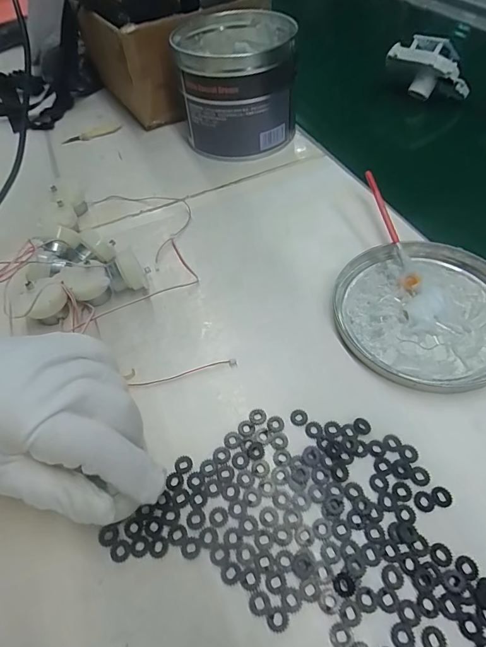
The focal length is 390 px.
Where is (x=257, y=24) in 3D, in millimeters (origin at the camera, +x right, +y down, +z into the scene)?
(17, -334, 433)

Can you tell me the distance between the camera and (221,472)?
0.749 feet

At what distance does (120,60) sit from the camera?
1.928 ft

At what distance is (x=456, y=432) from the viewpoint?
235 millimetres

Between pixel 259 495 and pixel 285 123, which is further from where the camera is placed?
pixel 285 123

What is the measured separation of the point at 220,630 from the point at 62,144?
52.2 centimetres

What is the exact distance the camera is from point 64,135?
0.49 meters

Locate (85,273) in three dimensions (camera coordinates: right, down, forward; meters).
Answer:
(-0.123, -0.039, 0.303)

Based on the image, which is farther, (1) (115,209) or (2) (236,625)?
(1) (115,209)

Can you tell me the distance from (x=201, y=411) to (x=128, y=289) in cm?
12.4

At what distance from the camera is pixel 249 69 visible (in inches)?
14.18

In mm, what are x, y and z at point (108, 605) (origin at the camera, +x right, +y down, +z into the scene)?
(-67, 140, 193)

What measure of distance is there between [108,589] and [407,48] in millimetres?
607

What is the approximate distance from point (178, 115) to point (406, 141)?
12.20 inches

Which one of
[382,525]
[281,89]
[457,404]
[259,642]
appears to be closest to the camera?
[259,642]

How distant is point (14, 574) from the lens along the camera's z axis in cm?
19.9

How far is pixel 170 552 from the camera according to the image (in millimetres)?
206

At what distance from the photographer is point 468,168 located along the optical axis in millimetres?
523

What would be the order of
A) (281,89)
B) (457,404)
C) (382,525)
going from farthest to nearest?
(281,89)
(457,404)
(382,525)

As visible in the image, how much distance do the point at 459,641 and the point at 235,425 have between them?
148mm

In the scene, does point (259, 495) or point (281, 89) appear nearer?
point (259, 495)

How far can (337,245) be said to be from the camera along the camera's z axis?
1.119 feet

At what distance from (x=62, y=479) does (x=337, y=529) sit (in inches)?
5.70
